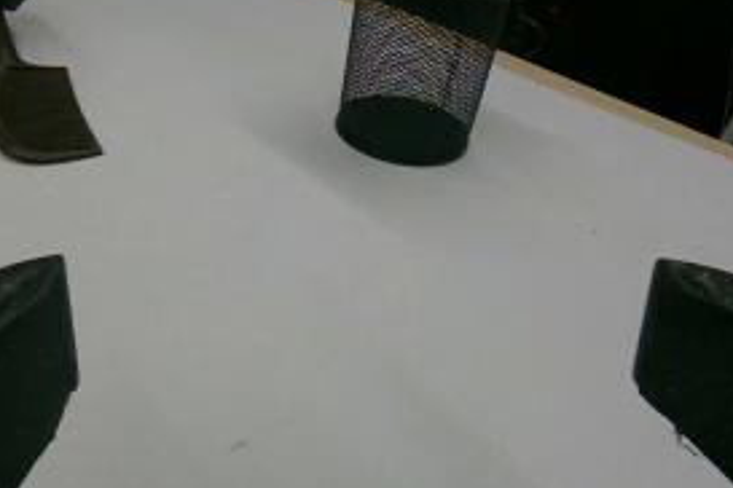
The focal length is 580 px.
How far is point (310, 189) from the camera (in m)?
0.30
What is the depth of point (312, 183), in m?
0.31
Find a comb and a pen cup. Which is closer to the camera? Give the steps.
Comb: at (25, 108), depth ≈ 32.6 cm
Pen cup: at (420, 52), depth ≈ 29.4 cm
Compare the depths: 29.4 < 32.6
Answer: pen cup
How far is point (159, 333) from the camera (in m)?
0.21
